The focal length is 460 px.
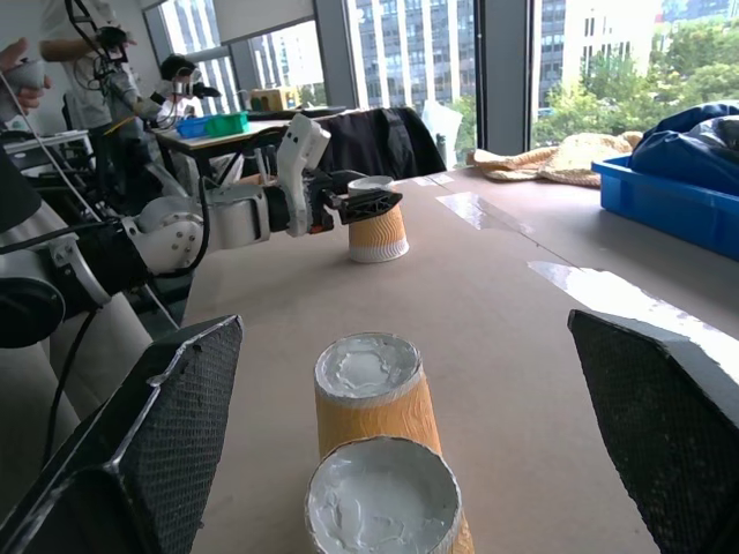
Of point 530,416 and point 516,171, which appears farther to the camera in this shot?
point 516,171

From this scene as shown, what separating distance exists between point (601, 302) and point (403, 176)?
0.883 metres

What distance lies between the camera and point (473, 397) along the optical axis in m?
0.301

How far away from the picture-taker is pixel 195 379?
0.078 meters

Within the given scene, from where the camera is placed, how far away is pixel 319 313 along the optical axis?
0.429 meters

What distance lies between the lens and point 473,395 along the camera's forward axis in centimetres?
30.3

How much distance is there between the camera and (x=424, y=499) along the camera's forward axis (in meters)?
0.157

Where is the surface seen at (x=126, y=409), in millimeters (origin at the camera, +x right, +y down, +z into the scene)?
(-34, 19, 64)

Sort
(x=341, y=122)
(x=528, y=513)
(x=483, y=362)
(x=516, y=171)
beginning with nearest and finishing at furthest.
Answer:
(x=528, y=513) < (x=483, y=362) < (x=516, y=171) < (x=341, y=122)

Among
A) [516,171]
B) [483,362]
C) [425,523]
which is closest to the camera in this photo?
[425,523]

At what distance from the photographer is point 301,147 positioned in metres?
0.434

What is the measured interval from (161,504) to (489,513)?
0.204 metres

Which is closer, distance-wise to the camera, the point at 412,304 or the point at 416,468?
the point at 416,468

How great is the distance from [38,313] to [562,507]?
0.379 metres

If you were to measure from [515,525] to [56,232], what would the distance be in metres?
0.394

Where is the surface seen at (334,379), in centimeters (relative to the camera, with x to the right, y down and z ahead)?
(-1.4, 4.9, 22.0)

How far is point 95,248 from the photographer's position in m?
0.376

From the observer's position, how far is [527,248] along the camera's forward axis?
491mm

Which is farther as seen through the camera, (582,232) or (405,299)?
(582,232)

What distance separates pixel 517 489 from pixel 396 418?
0.084 meters

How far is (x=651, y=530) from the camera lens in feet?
0.241

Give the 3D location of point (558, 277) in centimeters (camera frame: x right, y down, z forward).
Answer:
(18.4, -0.1, 42.6)

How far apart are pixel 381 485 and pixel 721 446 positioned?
0.125 meters
